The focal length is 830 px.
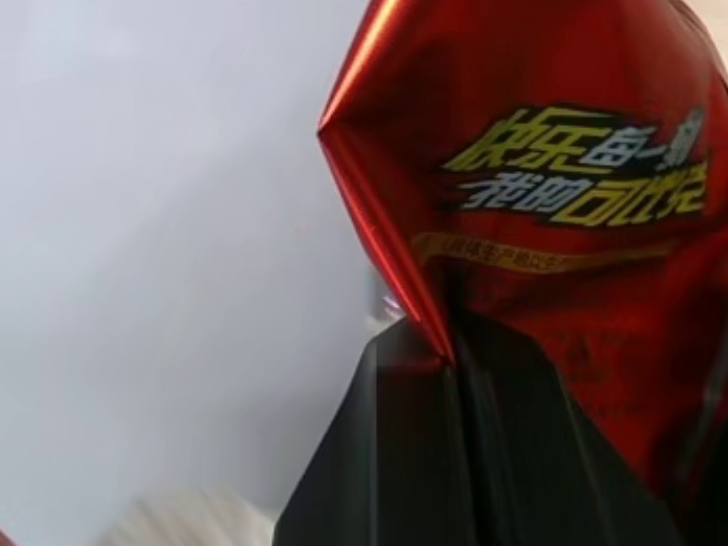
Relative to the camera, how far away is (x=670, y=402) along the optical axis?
0.125 meters

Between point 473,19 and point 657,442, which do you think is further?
point 657,442

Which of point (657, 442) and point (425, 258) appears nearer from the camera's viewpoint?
point (425, 258)

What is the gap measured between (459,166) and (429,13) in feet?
0.059

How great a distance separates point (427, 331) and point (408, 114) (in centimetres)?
2.2

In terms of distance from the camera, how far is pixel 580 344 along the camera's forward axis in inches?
4.45

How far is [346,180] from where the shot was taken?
0.250 ft

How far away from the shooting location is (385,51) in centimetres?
7.1

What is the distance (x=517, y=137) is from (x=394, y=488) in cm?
3.9

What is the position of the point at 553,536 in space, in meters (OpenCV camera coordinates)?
(0.014, 0.020, 0.062)

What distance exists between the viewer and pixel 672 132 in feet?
0.308

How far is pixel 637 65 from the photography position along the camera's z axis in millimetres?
84

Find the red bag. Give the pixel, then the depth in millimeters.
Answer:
(574,174), 91 millimeters

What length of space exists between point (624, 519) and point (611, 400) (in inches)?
2.24

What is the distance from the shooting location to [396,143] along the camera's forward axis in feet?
0.259

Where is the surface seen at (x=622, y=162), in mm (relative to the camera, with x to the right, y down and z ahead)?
(29, -12, 93)

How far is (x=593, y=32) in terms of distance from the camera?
7.9cm
